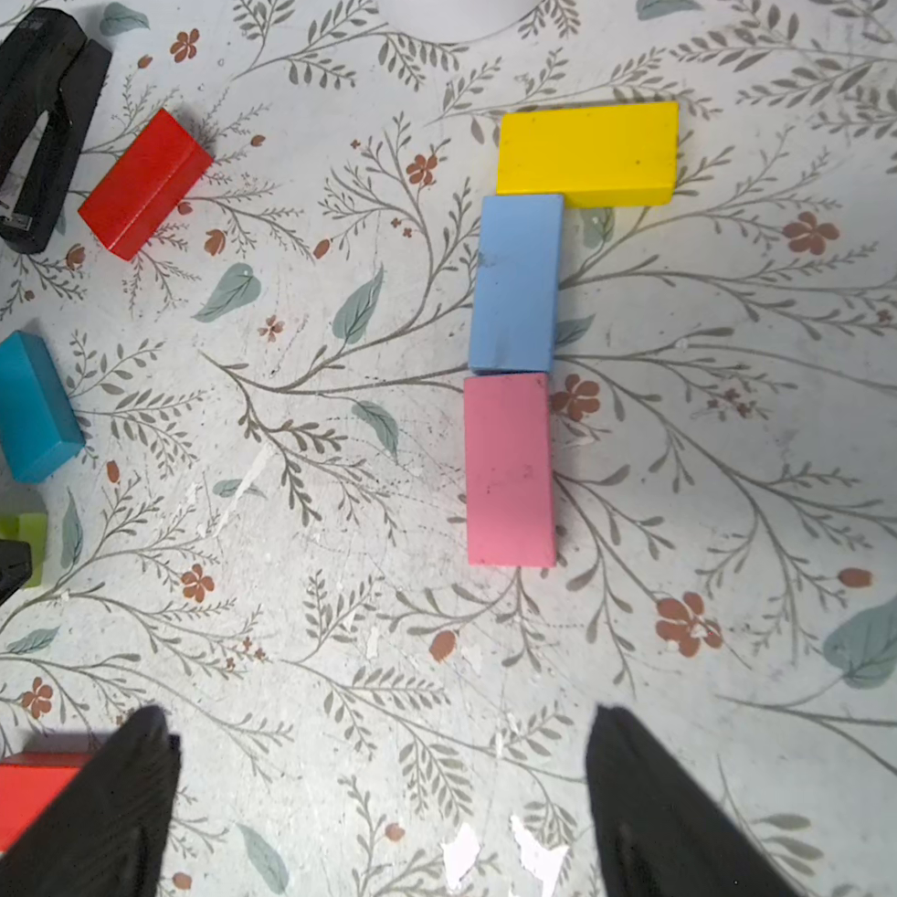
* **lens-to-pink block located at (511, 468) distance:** 8.1 in
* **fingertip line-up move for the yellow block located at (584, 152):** 2.7 in right; 2.4 in up
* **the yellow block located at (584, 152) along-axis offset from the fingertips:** 6.6 in
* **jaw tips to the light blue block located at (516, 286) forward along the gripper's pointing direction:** 5.8 in
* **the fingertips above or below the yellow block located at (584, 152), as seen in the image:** below
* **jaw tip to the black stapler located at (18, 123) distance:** 11.6 in
